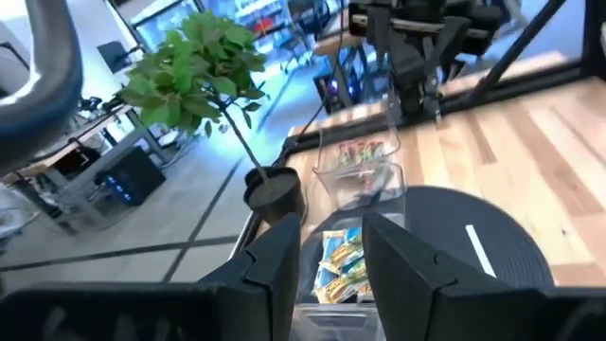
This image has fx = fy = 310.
depth of the point at (203, 236)
(in mm)
=> Around 2322mm.
Estimate the camera's range to the point at (489, 227). (in mm)
=> 462mm or so.
Work out whether the point at (105, 64) or the point at (390, 234) is the more distant one.
=> The point at (105, 64) is further.
Please tell me the depth of the point at (463, 140) as seen from the camera. (in mm)
=> 653mm or so.
